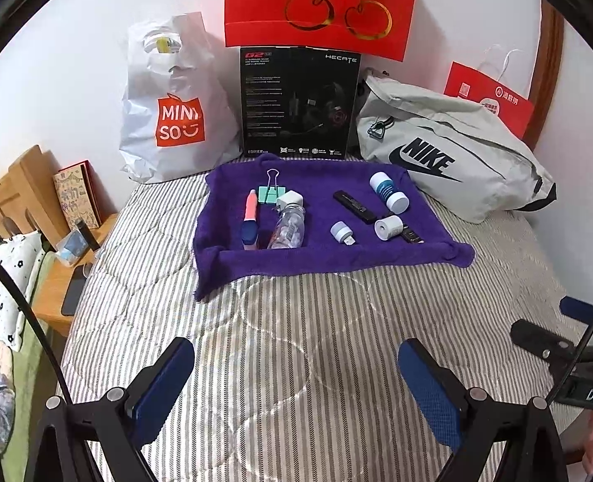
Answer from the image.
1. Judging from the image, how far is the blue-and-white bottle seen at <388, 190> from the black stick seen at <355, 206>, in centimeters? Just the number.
6.6
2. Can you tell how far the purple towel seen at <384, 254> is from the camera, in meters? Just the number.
0.303
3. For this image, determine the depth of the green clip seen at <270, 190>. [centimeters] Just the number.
39.3
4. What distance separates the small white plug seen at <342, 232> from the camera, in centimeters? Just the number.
33.1
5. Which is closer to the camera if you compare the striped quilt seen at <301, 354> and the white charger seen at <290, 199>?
striped quilt
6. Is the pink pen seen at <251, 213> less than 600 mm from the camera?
Yes
